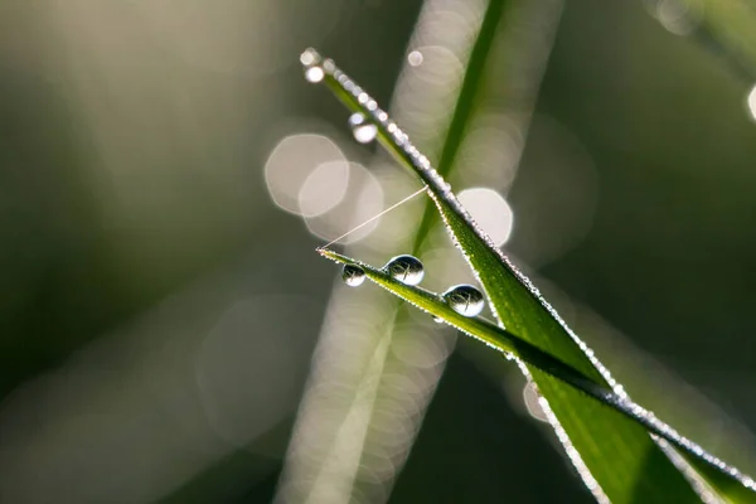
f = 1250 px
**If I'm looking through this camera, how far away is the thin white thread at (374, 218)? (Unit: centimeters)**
About 13.8 centimeters.

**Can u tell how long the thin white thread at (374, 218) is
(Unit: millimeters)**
About 13 millimeters.

